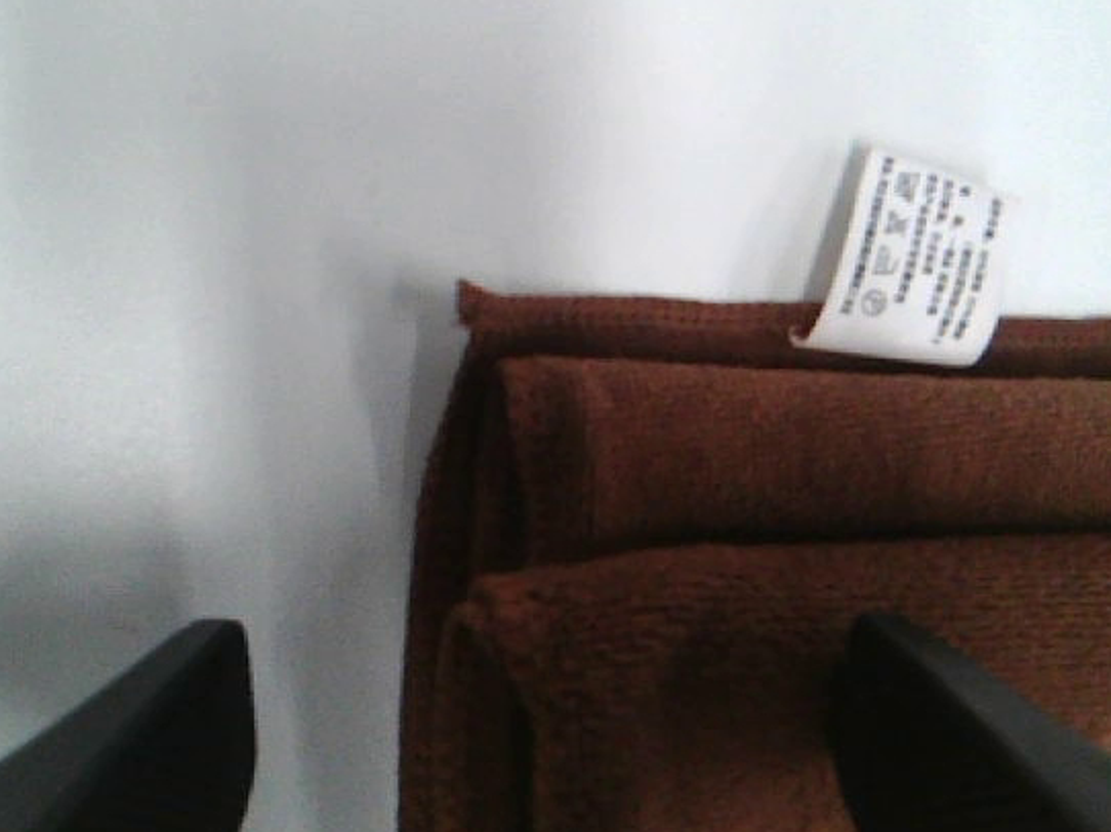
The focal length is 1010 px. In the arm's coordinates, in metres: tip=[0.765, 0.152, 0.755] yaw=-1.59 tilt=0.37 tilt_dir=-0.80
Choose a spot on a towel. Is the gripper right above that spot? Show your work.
Towel: pixel (798, 652)
Going straight down, the gripper lands at: (545, 688)
Offset right in the picture ≈ 0.028 m
Offset up in the picture ≈ 0.006 m
Picture right, in the arm's axes = (cos(yaw), sin(yaw)) = (cos(-1.59), sin(-1.59)) = (-0.019, -1.000)
Picture up, in the arm's axes = (-sin(yaw), cos(yaw)) = (1.000, -0.019)
Move = offset right × picture right + offset up × picture up = 0.028 × (-0.019, -1.000) + 0.006 × (1.000, -0.019) = (0.005, -0.028) m
Target = tip + move = (0.765, 0.152) + (0.005, -0.028) = (0.770, 0.124) m
Length of the move = √(0.005² + (-0.028)²) = 0.028 m
Lined up (within 0.02 m)? 0.028 ≥ 0.02, so no
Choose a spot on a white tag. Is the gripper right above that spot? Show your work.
White tag: pixel (902, 255)
Going straight down, the gripper lands at: (545, 688)
Offset right in the picture ≈ 0.059 m
Offset up in the picture ≈ 0.054 m
Picture right, in the arm's axes = (cos(yaw), sin(yaw)) = (cos(-1.59), sin(-1.59)) = (-0.019, -1.000)
Picture up, in the arm's axes = (-sin(yaw), cos(yaw)) = (1.000, -0.019)
Move = offset right × picture right + offset up × picture up = 0.059 × (-0.019, -1.000) + 0.054 × (1.000, -0.019) = (0.053, -0.060) m
Target = tip + move = (0.765, 0.152) + (0.053, -0.060) = (0.818, 0.092) m
Length of the move = √(0.053² + (-0.060)²) = 0.080 m
Lined up (within 0.02 m)? 0.080 ≥ 0.02, so no
